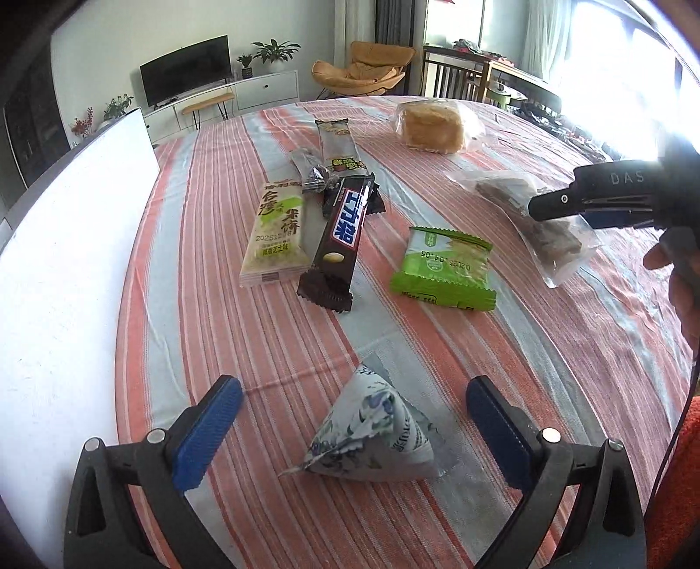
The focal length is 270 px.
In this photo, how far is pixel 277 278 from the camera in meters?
0.145

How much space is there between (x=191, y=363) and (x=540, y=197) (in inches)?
9.29

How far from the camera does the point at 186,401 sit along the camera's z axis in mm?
104

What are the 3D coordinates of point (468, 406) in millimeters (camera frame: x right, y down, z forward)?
(50, 46, 104)

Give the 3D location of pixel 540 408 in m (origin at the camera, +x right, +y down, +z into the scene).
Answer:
(0.094, 0.054, 0.103)

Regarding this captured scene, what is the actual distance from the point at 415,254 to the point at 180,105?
106.68 inches

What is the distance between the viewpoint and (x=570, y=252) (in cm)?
16.8

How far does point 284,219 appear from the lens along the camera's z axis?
0.513 ft

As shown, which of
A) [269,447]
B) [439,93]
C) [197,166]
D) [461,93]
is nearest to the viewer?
[269,447]

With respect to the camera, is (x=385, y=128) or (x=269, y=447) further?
(x=385, y=128)

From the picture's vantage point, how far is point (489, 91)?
50.40 inches

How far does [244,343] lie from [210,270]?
0.199ft

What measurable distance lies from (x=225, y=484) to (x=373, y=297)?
117 mm

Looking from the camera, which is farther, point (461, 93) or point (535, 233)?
point (461, 93)

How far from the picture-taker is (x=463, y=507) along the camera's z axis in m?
0.080

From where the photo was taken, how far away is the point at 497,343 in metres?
0.126

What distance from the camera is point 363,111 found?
0.361 metres

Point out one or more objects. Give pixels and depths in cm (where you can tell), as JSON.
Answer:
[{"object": "dark chocolate bar", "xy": [341, 237], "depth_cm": 14.0}, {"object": "pyramid-shaped floral packet", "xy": [372, 433]}, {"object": "green biscuit pack", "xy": [444, 267], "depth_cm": 14.3}, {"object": "pale green rice cracker pack", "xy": [274, 232], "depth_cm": 15.2}, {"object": "white board", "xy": [57, 279]}]
